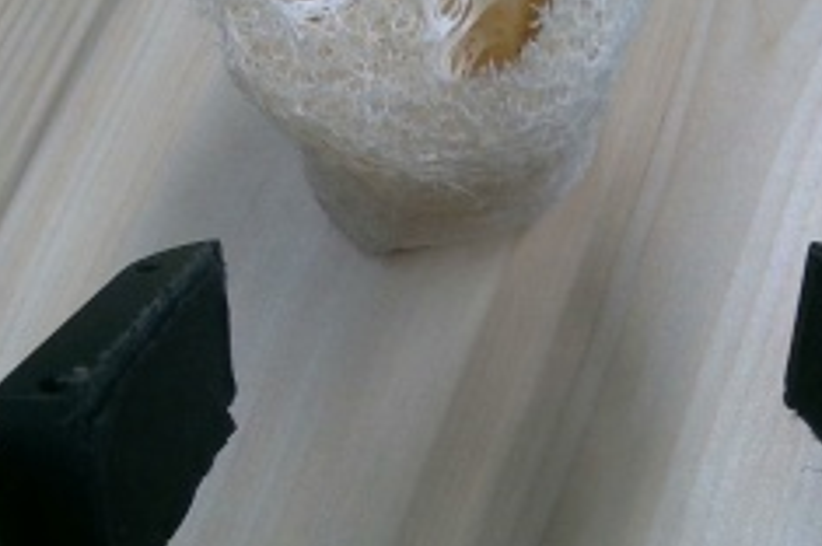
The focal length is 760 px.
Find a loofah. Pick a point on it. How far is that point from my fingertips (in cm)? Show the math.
Where the fingertips would meet: pixel (509, 288), depth ≈ 11.4 cm
Loofah: pixel (438, 12), depth ≈ 9.6 cm
Ahead = object depth − fingertip depth = 9.6 − 11.4 = -1.8 cm
Right of the fingertips ≈ -1.0 cm
Down from the fingertips ≈ -3.6 cm
Straight-line distance = √(ahead² + right² + down²) = √((-1.8)² + (-1.0)² + (-3.6)²) = 4.1 cm
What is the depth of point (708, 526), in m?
0.151
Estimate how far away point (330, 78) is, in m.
0.097
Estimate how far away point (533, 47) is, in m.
0.090
